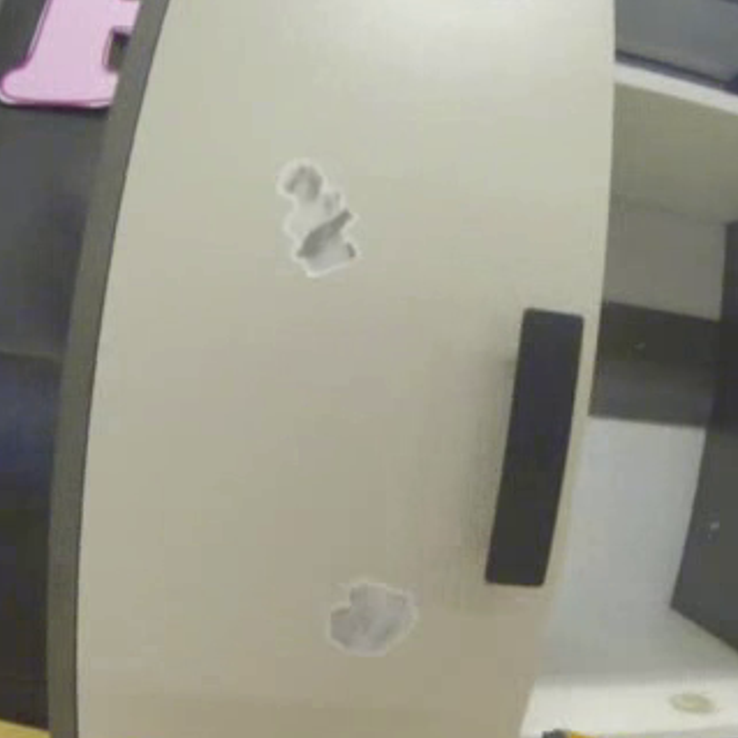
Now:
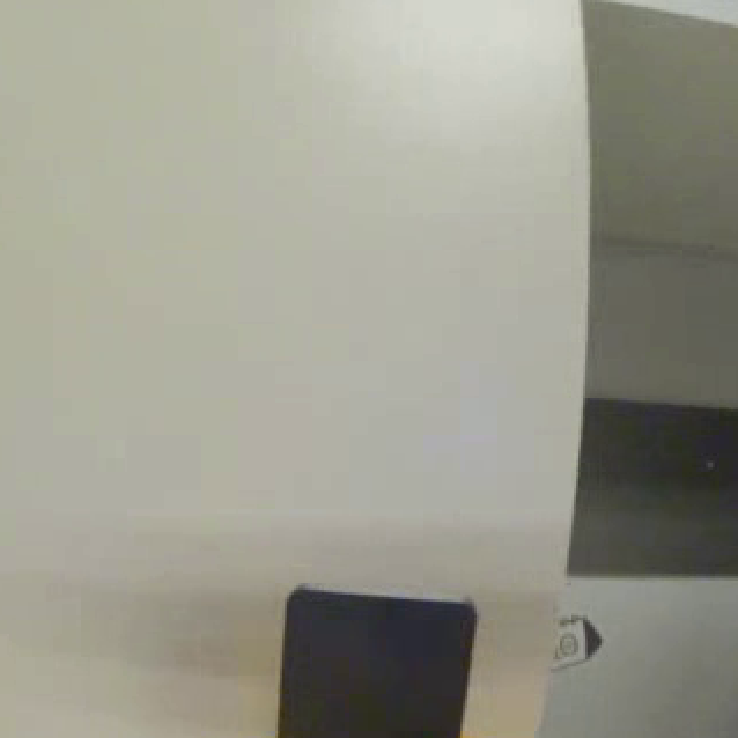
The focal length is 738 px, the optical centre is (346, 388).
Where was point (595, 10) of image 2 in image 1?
[619, 95]
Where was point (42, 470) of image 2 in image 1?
[390, 278]
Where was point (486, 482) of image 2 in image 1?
[569, 291]
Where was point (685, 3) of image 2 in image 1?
[659, 88]
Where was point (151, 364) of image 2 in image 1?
[441, 236]
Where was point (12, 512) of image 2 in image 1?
[373, 296]
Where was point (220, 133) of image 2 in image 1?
[467, 142]
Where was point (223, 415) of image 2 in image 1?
[471, 258]
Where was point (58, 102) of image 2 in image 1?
[389, 115]
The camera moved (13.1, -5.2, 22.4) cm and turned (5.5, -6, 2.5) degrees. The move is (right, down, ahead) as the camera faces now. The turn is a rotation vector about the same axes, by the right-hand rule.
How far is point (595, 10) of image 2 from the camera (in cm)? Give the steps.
Match in image 1: (619, 95)
Lens distortion: too large to triangulate
Depth ≈ 20.0 cm
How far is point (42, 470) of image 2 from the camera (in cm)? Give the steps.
Match in image 1: (390, 278)
Lens distortion: too large to triangulate
Depth ≈ 15.8 cm
